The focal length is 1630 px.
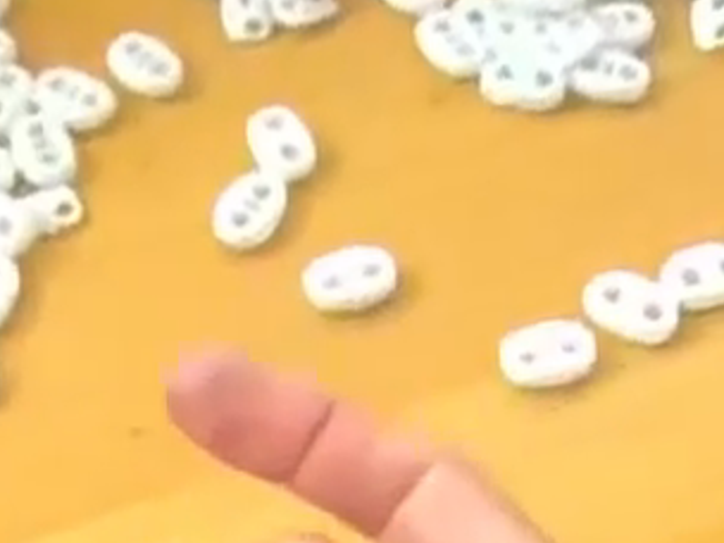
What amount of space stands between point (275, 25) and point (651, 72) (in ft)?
0.334

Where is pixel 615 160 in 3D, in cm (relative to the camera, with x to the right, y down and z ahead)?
(6.6, -2.9, 42.7)

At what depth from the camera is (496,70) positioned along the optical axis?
435mm

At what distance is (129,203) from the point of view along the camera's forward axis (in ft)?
1.353

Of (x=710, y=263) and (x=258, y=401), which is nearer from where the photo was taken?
(x=258, y=401)

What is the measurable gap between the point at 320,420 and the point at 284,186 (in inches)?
6.05

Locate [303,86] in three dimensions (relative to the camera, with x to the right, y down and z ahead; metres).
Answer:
(-0.016, -0.049, 0.437)

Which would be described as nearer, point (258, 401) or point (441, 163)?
point (258, 401)

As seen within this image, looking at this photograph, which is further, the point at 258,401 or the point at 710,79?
the point at 710,79

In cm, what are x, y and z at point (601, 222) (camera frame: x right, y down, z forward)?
(6.1, -1.2, 41.7)

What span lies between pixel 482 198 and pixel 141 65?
3.82 inches

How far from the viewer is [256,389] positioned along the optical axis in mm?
267

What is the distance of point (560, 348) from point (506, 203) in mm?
49

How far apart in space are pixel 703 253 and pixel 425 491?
0.162m

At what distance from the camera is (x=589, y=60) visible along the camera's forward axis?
434 millimetres

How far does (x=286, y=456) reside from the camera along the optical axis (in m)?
0.267

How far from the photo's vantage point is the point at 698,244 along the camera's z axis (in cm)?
40.4

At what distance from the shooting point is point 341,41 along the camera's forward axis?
0.445 m

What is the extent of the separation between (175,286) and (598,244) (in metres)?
0.107

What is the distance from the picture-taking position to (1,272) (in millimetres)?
397

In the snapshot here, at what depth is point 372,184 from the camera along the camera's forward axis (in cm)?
42.1
